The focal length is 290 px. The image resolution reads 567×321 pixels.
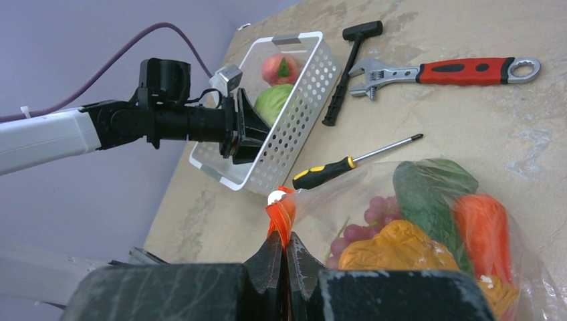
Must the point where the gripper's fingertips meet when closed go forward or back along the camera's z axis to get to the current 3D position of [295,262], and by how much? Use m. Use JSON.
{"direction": "back", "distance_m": 0.051}

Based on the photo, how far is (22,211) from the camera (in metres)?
0.599

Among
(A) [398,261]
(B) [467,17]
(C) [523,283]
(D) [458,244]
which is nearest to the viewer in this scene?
(A) [398,261]

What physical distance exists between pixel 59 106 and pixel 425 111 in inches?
28.76

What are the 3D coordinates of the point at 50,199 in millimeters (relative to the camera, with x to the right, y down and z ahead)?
(-524, 78, 631)

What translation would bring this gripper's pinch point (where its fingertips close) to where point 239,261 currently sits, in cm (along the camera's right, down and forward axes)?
(-8.2, 13.3, 35.4)

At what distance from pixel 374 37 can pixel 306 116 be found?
0.190 m

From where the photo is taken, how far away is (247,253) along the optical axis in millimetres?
496

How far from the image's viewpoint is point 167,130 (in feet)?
1.415

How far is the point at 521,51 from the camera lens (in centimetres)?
34.4

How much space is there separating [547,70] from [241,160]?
427 mm

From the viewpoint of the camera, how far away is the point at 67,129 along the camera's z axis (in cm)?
35.0

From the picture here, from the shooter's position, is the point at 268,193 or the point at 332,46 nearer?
the point at 268,193

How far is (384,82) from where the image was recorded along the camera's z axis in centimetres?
44.5

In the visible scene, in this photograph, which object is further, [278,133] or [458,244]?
[278,133]

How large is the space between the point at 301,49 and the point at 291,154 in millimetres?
207

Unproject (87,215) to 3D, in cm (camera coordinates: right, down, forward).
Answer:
(-47.8, 12.0, 68.1)

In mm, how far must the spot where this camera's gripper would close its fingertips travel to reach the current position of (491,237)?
180

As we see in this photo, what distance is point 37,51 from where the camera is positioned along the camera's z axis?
1.988 feet

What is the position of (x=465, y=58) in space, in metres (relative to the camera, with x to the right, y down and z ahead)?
(0.230, -0.137, 0.372)

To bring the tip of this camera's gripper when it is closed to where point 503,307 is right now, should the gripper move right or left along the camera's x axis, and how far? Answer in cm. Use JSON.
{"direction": "right", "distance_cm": 15.6}

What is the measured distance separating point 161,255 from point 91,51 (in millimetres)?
507

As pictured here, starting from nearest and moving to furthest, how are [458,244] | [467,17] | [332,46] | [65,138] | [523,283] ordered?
[458,244]
[523,283]
[65,138]
[467,17]
[332,46]

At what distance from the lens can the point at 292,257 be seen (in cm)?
10.1

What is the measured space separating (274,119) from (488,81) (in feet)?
0.972

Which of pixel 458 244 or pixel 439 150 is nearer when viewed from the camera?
pixel 458 244

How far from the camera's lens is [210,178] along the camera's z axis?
66.8 cm
